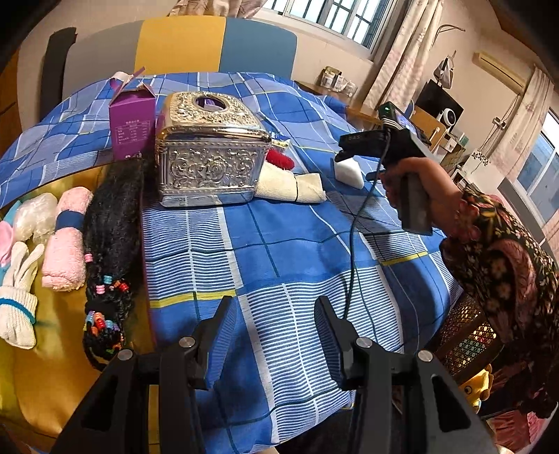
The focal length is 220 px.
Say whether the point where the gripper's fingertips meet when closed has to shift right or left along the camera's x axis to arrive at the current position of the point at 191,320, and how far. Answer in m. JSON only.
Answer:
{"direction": "left", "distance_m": 0.066}

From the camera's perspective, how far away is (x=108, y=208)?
12.6cm

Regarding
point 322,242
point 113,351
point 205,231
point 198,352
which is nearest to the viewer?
point 198,352

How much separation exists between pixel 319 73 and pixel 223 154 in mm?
1482

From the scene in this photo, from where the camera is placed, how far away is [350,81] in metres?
1.18

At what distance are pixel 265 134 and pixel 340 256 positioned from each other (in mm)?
158

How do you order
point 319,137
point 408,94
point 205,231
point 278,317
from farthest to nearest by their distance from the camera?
point 408,94
point 319,137
point 205,231
point 278,317

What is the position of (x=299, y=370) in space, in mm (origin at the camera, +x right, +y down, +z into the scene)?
(20, 102, 152)

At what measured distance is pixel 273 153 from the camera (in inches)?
12.64

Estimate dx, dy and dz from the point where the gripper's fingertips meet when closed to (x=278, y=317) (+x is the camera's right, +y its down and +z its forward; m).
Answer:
(0.004, 0.028, 0.046)

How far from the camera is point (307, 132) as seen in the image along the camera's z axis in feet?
1.66

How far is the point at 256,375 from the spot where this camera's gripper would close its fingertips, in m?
0.07

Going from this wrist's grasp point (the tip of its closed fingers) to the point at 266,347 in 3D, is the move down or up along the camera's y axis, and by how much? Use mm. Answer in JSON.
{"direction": "down", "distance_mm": 47}

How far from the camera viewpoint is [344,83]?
1166mm

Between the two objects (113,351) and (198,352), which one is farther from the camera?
(113,351)

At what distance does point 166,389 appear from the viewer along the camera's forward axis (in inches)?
1.97

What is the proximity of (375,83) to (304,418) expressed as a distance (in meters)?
1.89

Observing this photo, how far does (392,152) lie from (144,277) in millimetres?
315

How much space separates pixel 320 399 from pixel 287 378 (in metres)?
0.04

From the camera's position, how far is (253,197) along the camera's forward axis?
0.28 meters

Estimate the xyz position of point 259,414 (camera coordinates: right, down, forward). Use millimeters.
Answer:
(-12, 128, 125)

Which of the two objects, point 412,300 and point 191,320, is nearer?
point 191,320

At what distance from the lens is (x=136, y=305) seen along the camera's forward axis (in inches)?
6.00

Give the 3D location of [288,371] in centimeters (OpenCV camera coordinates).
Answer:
(1.1, 10.0, 14.9)

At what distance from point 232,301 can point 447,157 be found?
2.81 metres

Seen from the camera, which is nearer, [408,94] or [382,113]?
[382,113]

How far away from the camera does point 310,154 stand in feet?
1.39
